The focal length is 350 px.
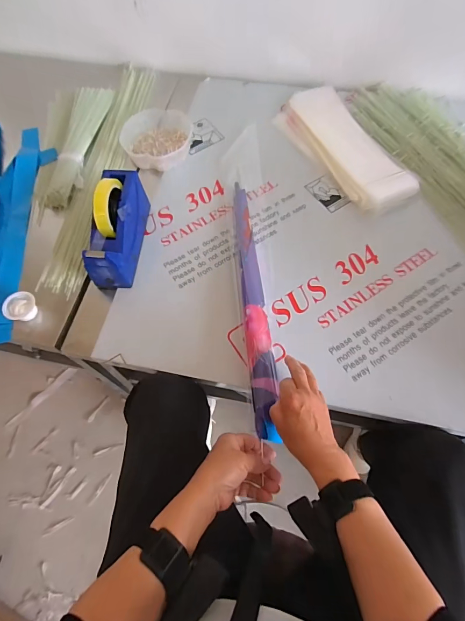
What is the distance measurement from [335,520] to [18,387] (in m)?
1.016

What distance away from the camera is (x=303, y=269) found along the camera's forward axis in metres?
0.652

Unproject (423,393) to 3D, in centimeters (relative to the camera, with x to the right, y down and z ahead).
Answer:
(30.6, 13.2, 54.7)

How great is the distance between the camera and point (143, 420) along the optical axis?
1.627 ft

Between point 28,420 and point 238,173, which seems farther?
point 28,420

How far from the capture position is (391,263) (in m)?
0.650

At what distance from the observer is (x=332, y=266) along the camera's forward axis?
0.650 metres

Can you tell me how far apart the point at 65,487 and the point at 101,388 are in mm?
264

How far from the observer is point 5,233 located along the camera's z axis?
70.5cm

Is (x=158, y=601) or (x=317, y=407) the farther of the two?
(x=317, y=407)

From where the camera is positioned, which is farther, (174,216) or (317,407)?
(174,216)

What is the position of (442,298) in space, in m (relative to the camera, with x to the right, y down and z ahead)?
(0.372, -0.021, 0.611)

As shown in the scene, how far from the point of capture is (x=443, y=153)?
2.406 feet

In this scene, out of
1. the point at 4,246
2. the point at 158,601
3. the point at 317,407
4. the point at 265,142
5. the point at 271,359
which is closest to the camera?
the point at 158,601

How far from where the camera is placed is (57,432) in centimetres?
95.6

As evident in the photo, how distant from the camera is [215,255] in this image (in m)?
0.672

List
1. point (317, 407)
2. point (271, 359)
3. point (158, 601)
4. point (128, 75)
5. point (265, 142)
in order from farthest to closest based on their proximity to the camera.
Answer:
point (128, 75), point (265, 142), point (271, 359), point (317, 407), point (158, 601)

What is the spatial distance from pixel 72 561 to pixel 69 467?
216 millimetres

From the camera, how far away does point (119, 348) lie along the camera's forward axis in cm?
60.0

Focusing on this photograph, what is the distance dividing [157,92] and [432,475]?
1006mm

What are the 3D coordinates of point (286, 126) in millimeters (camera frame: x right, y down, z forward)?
(127, -427, 813)

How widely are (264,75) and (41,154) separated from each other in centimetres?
58.5

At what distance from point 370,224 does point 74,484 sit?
95.7 centimetres
